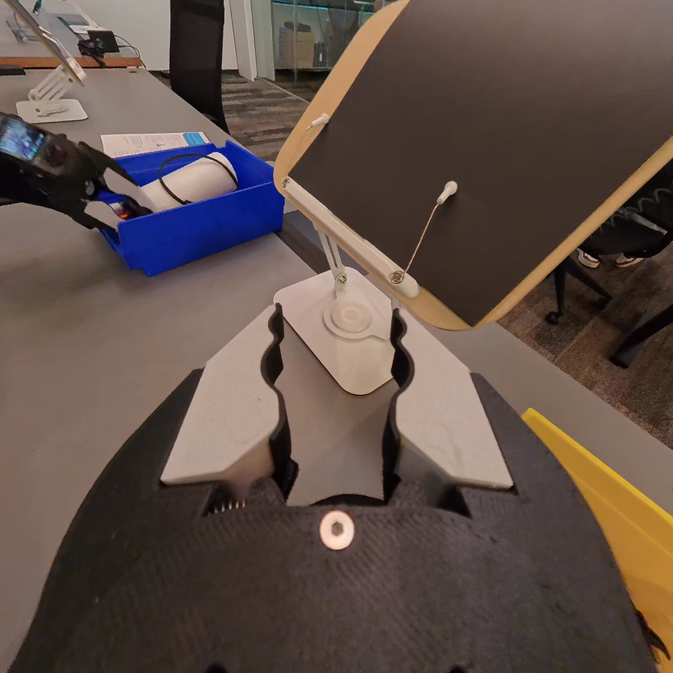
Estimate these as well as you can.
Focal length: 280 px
how far away is point <217, 323> from the camera in this shot
A: 11.3 inches
B: 16.2 inches
B: 16.2 inches
Please compute the straight-line distance between point <217, 323> and point <247, 384>.
A: 8.0 inches
B: 4.5 inches
C: 25.2 inches
D: 14.2 inches
D: 14.2 inches
Please tell me the depth of point <247, 384> as seen from the camera.
A: 3.4 inches
B: 6.1 inches
A: 3.4 inches
Range to point <534, 83>?
A: 8.8 inches
B: 17.4 inches
A: 8.8 inches
